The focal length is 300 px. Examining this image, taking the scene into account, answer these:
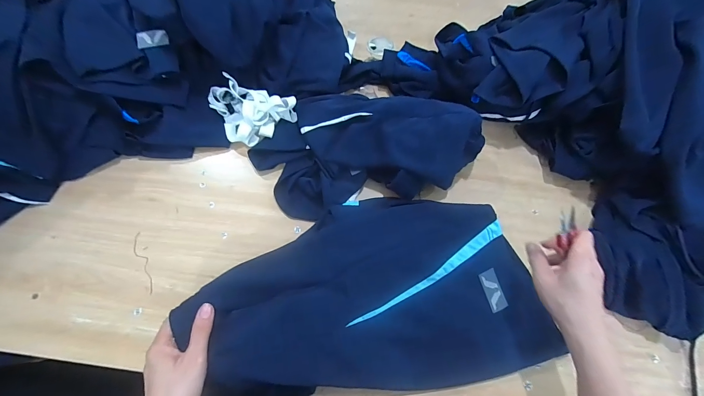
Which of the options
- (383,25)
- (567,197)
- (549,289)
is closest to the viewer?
(549,289)

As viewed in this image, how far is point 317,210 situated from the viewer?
1.631 ft

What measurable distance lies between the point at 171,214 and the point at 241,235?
0.125 m

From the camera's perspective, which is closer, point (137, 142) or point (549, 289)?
point (549, 289)

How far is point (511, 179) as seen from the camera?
53.7 cm

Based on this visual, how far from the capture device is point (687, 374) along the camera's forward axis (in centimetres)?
40.1

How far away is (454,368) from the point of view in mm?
404

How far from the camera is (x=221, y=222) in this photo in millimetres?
498

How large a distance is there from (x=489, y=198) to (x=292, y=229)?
33.9cm

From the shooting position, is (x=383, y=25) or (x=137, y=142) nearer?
(x=137, y=142)

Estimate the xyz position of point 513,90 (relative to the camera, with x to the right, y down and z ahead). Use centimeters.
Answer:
(26.9, -17.8, 50.2)

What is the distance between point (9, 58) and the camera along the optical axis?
0.436 m

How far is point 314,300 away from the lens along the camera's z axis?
1.312ft

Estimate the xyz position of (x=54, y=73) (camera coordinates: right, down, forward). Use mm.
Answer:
(-443, -185, 450)

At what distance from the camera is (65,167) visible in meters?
0.508

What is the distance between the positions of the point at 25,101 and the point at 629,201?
3.018ft

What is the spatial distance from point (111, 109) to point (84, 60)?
0.262 ft

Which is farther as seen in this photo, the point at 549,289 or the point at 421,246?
the point at 421,246

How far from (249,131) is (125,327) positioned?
1.158 feet

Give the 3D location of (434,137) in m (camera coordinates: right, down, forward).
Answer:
(0.132, -0.097, 0.485)

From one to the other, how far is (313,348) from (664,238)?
0.504 m

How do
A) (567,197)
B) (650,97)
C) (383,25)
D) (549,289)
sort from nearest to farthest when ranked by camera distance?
(549,289), (650,97), (567,197), (383,25)

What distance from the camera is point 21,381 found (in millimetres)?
541
